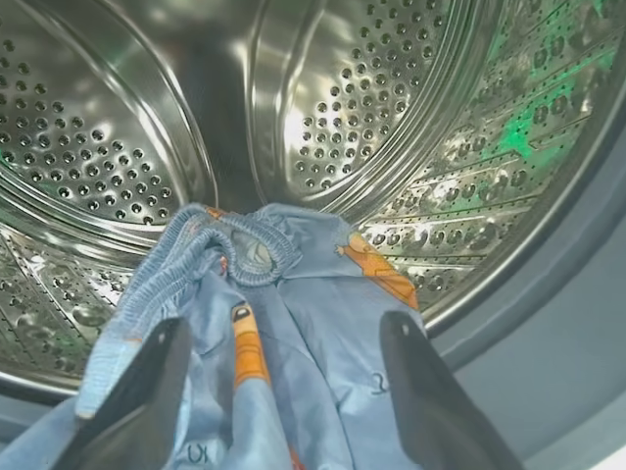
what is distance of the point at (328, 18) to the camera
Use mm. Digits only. 408
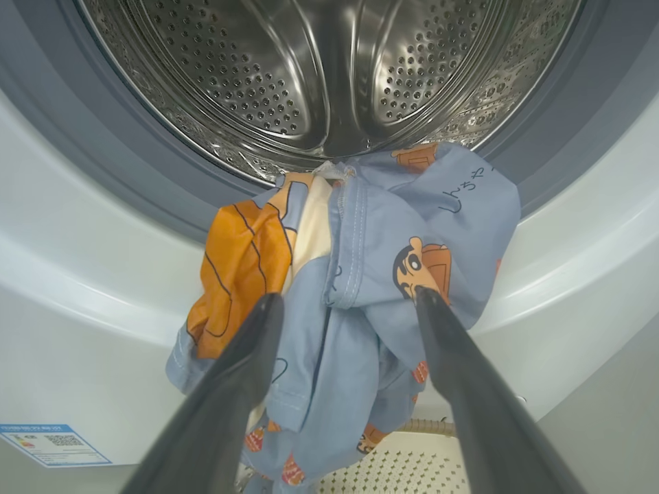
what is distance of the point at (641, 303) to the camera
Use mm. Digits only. 249
